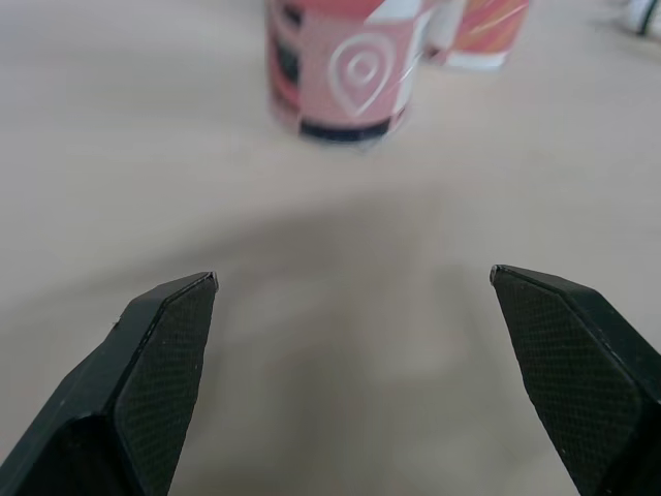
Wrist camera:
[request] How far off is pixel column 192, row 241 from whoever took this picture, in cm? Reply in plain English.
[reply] Looking through the camera, pixel column 192, row 241 is about 12.1 centimeters away.
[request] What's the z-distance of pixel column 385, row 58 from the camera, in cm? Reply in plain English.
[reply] In this image, the depth of pixel column 385, row 58 is roughly 14.4 centimeters.
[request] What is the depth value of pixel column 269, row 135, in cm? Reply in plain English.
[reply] The range from the camera to pixel column 269, row 135 is 16.2 centimeters.
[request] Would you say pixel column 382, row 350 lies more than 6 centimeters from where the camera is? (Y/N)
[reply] Y
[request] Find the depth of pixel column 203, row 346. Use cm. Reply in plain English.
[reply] From the lens, pixel column 203, row 346 is about 8.7 centimeters away.
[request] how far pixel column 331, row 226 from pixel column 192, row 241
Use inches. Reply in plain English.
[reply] A straight line from pixel column 331, row 226 to pixel column 192, row 241 would be 1.7 inches long.
